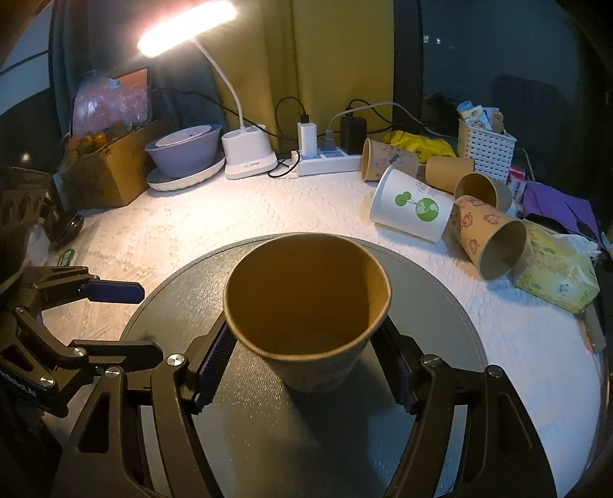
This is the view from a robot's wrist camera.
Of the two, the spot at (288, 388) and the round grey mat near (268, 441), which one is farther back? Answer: The spot at (288, 388).
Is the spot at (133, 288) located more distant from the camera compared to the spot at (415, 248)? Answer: No.
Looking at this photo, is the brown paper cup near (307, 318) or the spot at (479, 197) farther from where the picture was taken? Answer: The spot at (479, 197).
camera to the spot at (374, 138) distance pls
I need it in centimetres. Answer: Roughly 42.0 centimeters.
